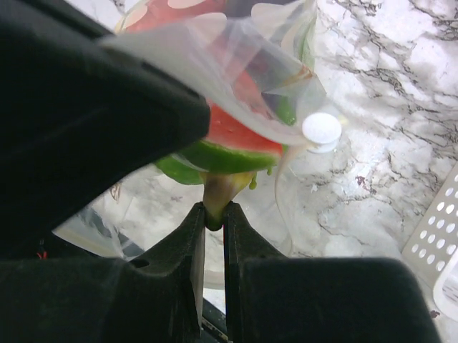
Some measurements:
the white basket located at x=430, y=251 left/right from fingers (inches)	6.7 to the right
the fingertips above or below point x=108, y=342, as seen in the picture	above
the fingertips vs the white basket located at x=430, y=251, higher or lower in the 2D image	higher
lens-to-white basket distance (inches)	9.1
